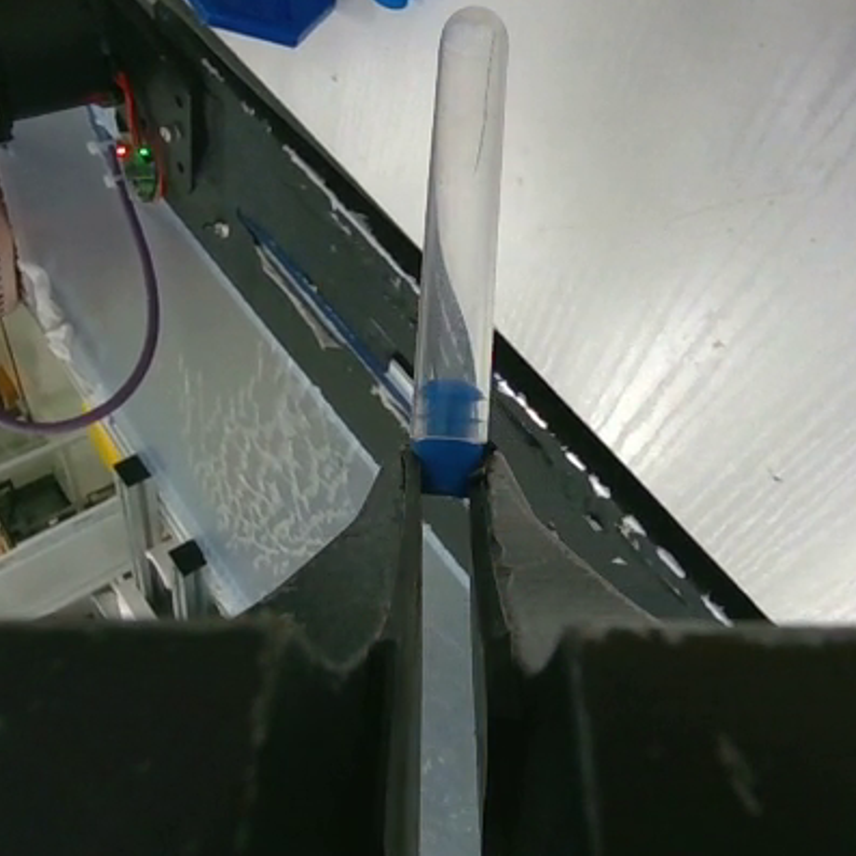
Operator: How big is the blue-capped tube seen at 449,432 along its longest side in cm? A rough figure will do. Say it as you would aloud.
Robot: eight centimetres
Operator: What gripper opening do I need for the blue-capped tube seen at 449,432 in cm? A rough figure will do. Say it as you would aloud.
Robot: one centimetre
